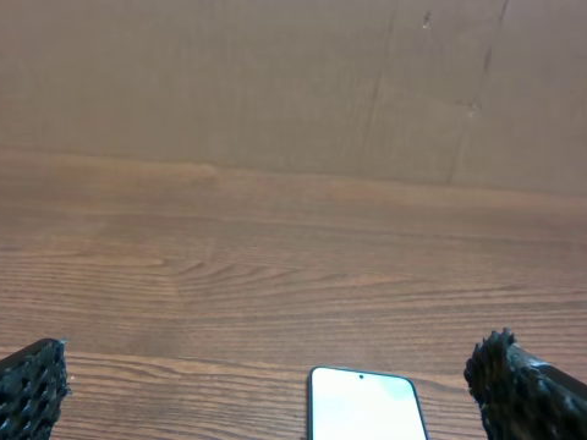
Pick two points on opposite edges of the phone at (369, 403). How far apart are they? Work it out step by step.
Real size ≈ 7.7 cm
Edge pixels: (308, 403), (418, 403)
Size in pixels = 418 - 308 = 110 px
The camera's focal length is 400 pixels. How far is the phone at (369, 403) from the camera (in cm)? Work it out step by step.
Distance from the camera = focal length × real size / size in pixels = 400 × 7.7 / 110 = 28.0 cm
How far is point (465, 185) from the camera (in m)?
0.631
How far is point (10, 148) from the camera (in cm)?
61.4
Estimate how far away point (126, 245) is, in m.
0.417
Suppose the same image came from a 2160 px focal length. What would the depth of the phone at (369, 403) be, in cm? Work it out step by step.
Distance from the camera = focal length × real size / size in pixels = 2160 × 7.7 / 110 = 151.2 cm
